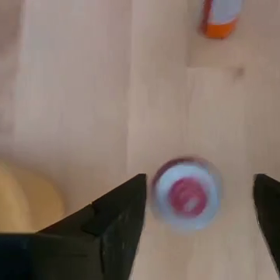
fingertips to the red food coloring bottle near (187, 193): 1.7 centimeters
